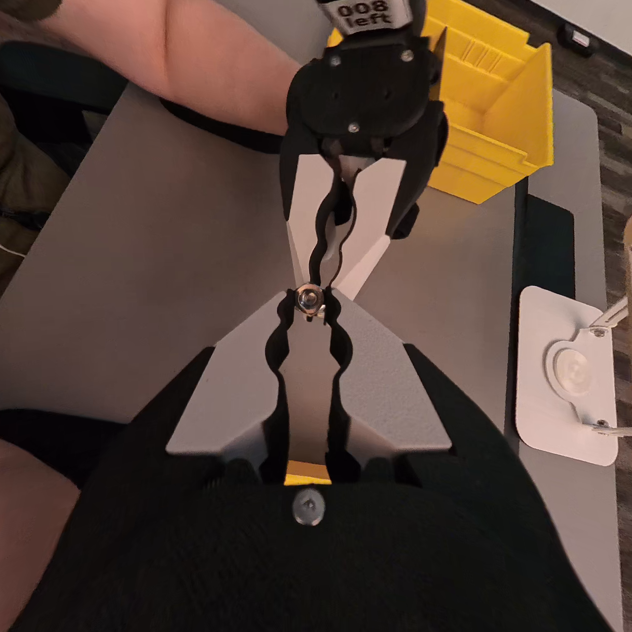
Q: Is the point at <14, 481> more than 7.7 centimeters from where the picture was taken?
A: Yes
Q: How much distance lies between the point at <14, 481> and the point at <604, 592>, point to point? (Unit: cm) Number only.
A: 61.7
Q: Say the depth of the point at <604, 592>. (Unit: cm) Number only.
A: 33.8
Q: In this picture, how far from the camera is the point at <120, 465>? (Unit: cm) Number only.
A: 6.0
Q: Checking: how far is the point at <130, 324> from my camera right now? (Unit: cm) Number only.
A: 28.3
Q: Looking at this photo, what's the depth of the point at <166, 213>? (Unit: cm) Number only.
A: 31.8
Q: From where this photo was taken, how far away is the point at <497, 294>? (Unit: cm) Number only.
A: 40.1
